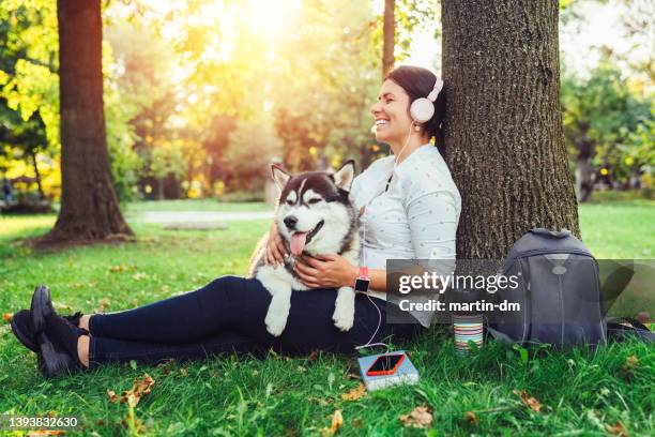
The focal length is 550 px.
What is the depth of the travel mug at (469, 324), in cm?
298.2
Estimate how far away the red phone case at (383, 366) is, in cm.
273.4
